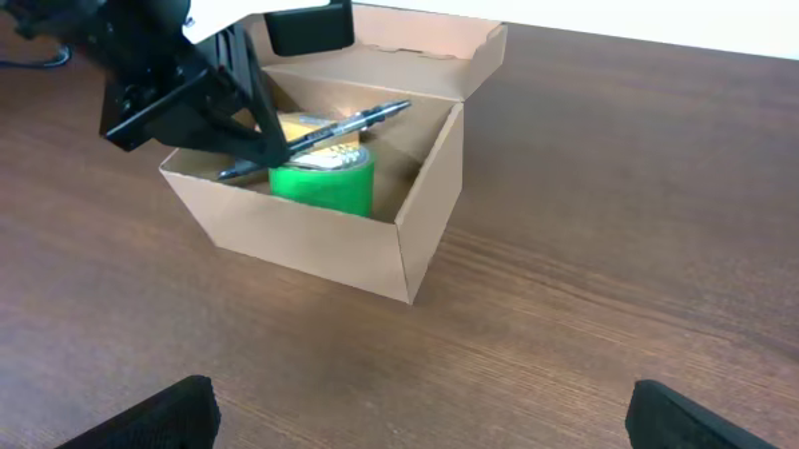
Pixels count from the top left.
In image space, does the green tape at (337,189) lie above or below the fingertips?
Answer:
In the photo, the green tape at (337,189) is above the fingertips.
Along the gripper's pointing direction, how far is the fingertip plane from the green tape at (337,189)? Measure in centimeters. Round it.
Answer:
26 centimeters along the approach axis.
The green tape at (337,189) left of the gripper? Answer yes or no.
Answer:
Yes.
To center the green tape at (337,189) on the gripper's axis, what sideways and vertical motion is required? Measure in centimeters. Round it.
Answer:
Move the gripper 7 centimeters to the left and 4 centimeters down.
